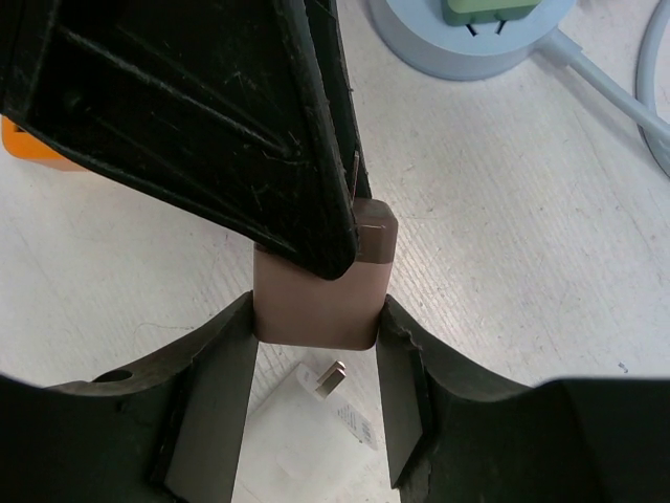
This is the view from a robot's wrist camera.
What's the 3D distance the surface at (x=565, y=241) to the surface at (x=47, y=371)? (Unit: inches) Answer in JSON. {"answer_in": 11.5}
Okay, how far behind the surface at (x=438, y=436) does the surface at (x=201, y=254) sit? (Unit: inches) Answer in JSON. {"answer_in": 6.2}
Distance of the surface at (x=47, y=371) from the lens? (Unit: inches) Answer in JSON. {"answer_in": 8.8}
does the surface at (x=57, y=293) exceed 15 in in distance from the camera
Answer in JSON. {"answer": false}
